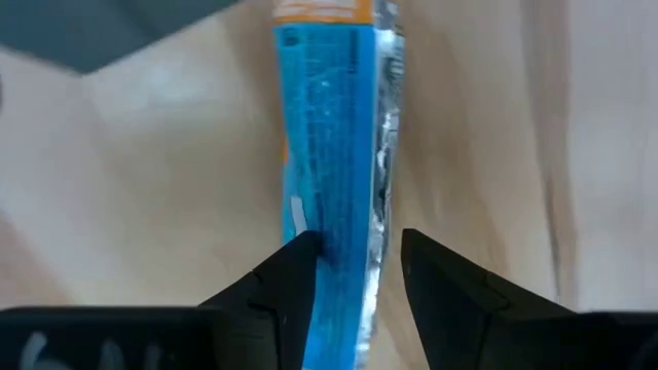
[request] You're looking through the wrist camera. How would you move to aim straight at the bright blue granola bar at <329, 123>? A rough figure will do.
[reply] 1 centimeter to the left and 4 centimeters up
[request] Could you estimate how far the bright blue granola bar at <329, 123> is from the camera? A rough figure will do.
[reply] 10 centimeters
